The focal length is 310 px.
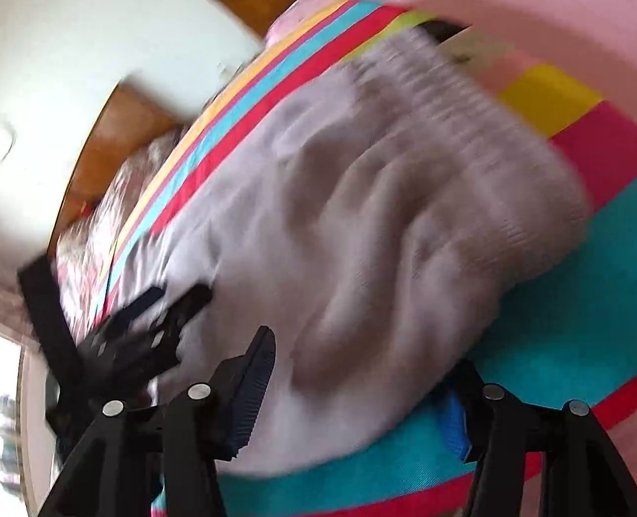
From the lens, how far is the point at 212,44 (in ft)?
3.670

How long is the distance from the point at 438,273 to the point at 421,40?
0.558 ft

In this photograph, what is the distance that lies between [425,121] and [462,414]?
5.12 inches

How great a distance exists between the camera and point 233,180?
243mm

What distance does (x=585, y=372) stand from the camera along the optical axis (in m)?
0.074

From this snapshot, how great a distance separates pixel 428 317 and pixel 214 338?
136 mm

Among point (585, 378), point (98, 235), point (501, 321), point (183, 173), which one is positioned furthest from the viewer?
point (98, 235)

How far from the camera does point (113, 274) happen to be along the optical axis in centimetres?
50.2

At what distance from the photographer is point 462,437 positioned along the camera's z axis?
0.214 ft

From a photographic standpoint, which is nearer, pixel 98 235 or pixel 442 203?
pixel 442 203

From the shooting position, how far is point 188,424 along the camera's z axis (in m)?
0.065

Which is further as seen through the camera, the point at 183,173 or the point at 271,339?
the point at 183,173

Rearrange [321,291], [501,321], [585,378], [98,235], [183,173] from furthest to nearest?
[98,235] > [183,173] > [321,291] > [501,321] > [585,378]

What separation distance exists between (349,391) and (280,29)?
103.9cm

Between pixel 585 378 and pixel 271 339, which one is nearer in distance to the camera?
pixel 585 378

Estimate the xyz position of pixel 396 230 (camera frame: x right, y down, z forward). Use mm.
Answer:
(32, -12, 122)

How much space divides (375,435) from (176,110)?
1.654 m

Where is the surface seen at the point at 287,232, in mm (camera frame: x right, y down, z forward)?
(-17, -14, 168)

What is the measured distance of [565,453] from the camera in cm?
4.4

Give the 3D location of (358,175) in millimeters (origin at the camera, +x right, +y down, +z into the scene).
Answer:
(19, -40, 145)

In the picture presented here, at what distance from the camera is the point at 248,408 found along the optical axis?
85 millimetres

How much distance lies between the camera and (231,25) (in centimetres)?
106.8

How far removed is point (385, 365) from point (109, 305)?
53.7 centimetres
